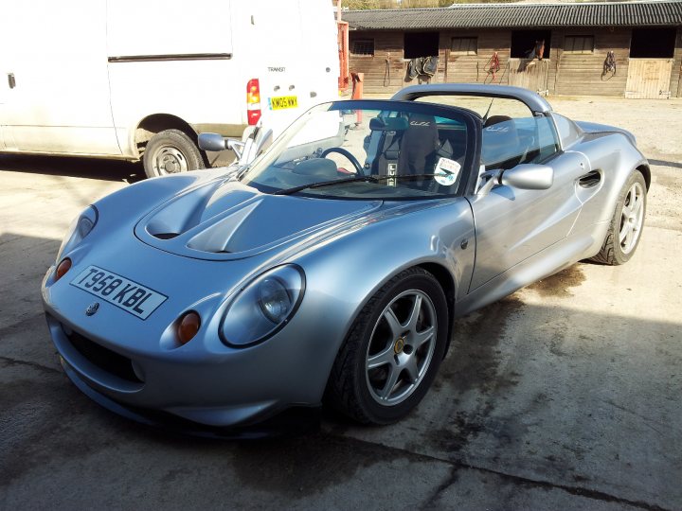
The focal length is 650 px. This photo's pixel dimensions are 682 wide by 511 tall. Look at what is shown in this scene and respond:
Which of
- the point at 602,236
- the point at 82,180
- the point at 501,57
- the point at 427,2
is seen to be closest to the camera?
the point at 602,236

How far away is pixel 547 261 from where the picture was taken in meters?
3.86

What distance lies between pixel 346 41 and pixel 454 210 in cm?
1019

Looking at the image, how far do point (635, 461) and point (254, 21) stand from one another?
547 cm

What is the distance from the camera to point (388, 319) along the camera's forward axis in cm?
266

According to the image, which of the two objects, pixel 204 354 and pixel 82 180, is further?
pixel 82 180

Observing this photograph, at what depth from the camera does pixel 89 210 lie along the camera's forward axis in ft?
11.2

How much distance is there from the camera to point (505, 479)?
7.97 feet

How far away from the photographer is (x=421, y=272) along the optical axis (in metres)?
2.77

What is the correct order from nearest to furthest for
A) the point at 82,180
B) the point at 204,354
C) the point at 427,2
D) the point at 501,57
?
the point at 204,354
the point at 82,180
the point at 501,57
the point at 427,2

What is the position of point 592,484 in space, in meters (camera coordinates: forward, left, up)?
(2.40, -0.92, -0.84)

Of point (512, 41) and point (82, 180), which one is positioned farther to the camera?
point (512, 41)

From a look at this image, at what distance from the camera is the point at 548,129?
4.15m

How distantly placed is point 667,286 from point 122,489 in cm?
368

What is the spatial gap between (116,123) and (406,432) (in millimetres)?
5765

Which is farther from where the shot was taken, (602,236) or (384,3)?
(384,3)

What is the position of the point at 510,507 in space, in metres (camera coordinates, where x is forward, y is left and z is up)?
(2.28, -0.59, -0.88)

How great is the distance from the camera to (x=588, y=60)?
84.4ft

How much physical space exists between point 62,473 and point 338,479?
40.6 inches

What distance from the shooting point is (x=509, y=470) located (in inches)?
97.6

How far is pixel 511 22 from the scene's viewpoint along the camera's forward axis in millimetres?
25891

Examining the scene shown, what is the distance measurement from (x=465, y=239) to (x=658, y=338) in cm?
142

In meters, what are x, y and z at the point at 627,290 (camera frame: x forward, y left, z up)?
(4.35, -1.90, -0.23)
